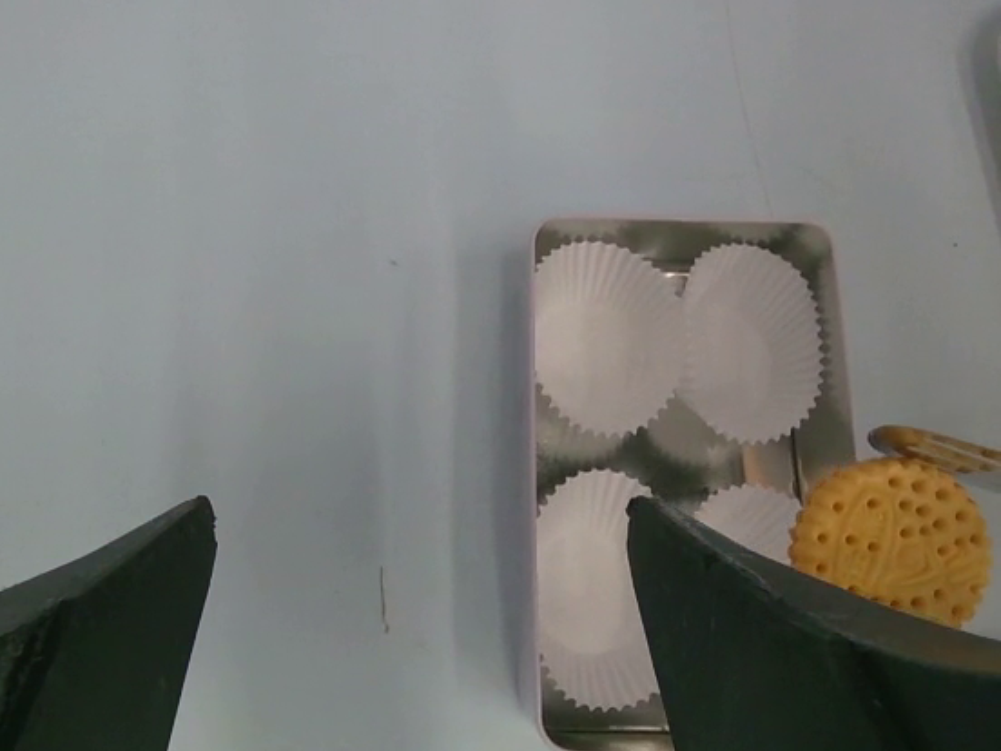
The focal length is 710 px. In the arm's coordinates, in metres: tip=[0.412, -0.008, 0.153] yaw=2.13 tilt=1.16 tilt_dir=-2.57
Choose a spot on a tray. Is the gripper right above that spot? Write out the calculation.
Tray: at (789, 465)
Going straight down, the gripper lands at: (433, 574)
Gap right in the picture ≈ 0.138 m
Gap up in the picture ≈ 0.038 m
Picture right, in the arm's axes = (cos(yaw), sin(yaw)) = (cos(2.13), sin(2.13)) = (-0.531, 0.848)
Picture up, in the arm's axes = (-sin(yaw), cos(yaw)) = (-0.848, -0.531)
Move = gap right * picture right + gap up * picture up = 0.138 * (-0.531, 0.848) + 0.038 * (-0.848, -0.531) = (-0.106, 0.097) m
Goal = tip + move = (0.412, -0.008) + (-0.106, 0.097) = (0.306, 0.089) m
Length of the move = sqrt((-0.106)^2 + 0.097^2) = 0.144 m
Lined up (within 0.02 m)? 0.144 >= 0.02, so no
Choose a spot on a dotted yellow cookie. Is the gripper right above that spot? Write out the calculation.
Dotted yellow cookie: at (889, 528)
Going straight down, the gripper lands at: (433, 574)
Gap right in the picture ≈ 0.115 m
Gap up in the picture ≈ 0.000 m
Picture right, in the arm's axes = (cos(yaw), sin(yaw)) = (cos(2.13), sin(2.13)) = (-0.531, 0.848)
Picture up, in the arm's axes = (-sin(yaw), cos(yaw)) = (-0.848, -0.531)
Move = gap right * picture right + gap up * picture up = 0.115 * (-0.531, 0.848) + 0.000 * (-0.848, -0.531) = (-0.061, 0.098) m
Goal = tip + move = (0.412, -0.008) + (-0.061, 0.098) = (0.351, 0.090) m
Length of the move = sqrt((-0.061)^2 + 0.098^2) = 0.115 m
Lined up (within 0.02 m)? 0.115 >= 0.02, so no
